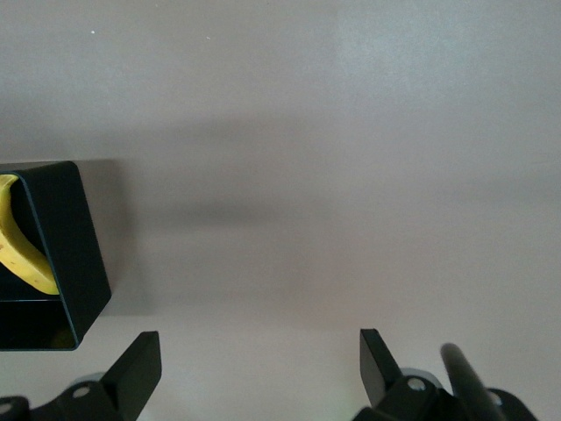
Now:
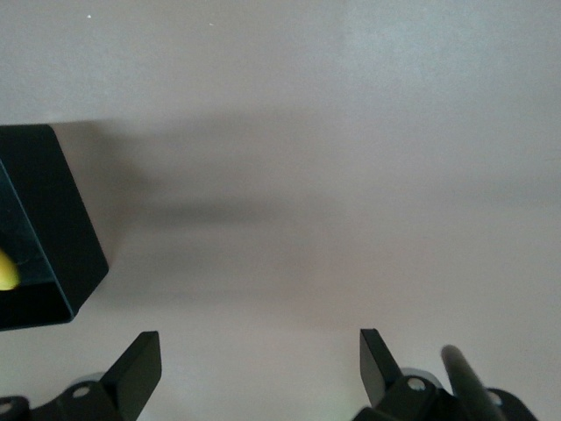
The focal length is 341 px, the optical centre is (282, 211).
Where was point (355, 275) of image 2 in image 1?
[350, 277]
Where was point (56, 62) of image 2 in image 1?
[62, 75]
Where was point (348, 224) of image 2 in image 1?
[343, 227]
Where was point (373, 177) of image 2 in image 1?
[366, 181]
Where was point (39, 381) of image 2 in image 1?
[44, 383]
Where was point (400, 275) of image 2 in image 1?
[394, 277]
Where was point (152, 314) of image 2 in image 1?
[154, 316]
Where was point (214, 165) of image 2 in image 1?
[212, 171]
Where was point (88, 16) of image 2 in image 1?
[92, 32]
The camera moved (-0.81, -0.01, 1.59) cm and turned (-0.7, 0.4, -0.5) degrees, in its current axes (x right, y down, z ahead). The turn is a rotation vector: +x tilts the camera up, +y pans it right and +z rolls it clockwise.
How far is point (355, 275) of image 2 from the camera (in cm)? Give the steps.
In image 1: (350, 277)
Lens distortion: small
Corrected for the turn = (350, 277) rotated by (0.7, -0.4, 0.5) degrees = (347, 273)
Disparity in x = 347 − 355 = -8 px, too small to triangulate
Depth ≈ 47.8 cm
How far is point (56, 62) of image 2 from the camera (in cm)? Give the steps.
In image 1: (62, 75)
Lens distortion: small
Corrected for the turn = (62, 75) rotated by (0.7, -0.4, 0.5) degrees = (59, 68)
Disparity in y = 68 − 62 = 6 px, too small to triangulate
Depth ≈ 40.4 cm
